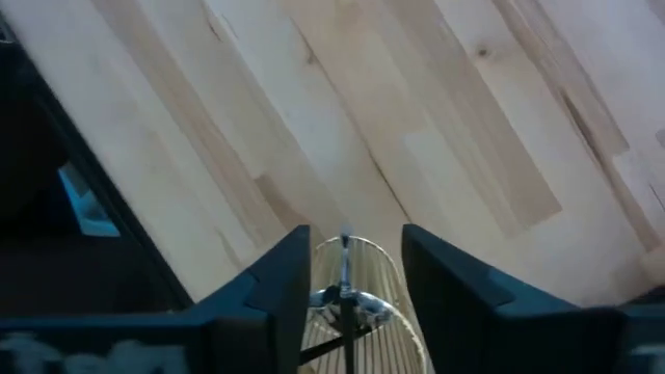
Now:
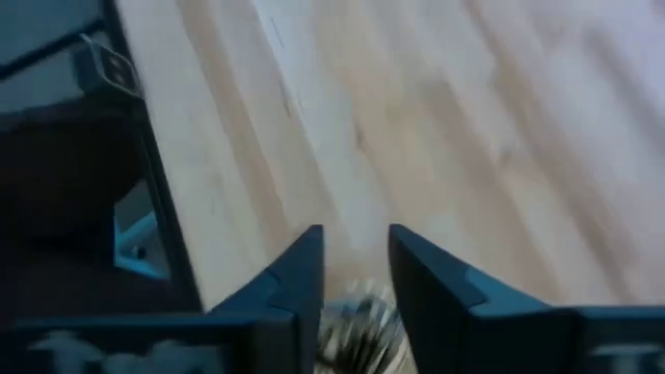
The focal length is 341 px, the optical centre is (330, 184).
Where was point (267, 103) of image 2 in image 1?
[185, 25]
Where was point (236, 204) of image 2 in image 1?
[181, 158]
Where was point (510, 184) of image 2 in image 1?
[491, 77]
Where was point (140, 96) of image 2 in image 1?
[16, 43]
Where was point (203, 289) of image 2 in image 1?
[171, 258]
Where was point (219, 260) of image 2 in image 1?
[180, 224]
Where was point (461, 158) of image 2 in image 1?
[432, 55]
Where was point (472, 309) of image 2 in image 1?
on the gripper
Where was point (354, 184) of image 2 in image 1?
[313, 109]
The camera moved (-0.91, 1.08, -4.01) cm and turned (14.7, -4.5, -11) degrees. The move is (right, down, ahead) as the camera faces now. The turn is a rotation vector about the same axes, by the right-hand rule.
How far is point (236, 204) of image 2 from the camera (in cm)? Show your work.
In image 1: (181, 158)
Lens distortion: small
With the camera's turn undone = (181, 158) rotated by (-14.7, 4.5, 11) degrees = (211, 220)
Shift in x = 211 - 236 = -25 px
Pixels from centre = 211 - 330 = -119 px
Depth = (focal length × move right - pixels from centre × move ahead) / shift = (341 × (-0.91) - (-119) × (-4.01)) / (-25) = (-310.31 - 477.19) / (-25) = -787.5 / (-25) = 31.5 cm
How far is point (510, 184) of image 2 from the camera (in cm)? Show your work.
In image 1: (491, 77)
Lens distortion: small
With the camera's turn undone = (491, 77) rotated by (-14.7, 4.5, 11) degrees = (528, 200)
Shift in x = 528 - 510 = 18 px
Pixels from centre = 528 - 330 = 198 px
Depth = (focal length × move right - pixels from centre × move ahead) / shift = (341 × (-0.91) - 198 × (-4.01)) / 18 = (-310.31 - (-793.98)) / 18 = 483.67 / 18 = 26.9 cm
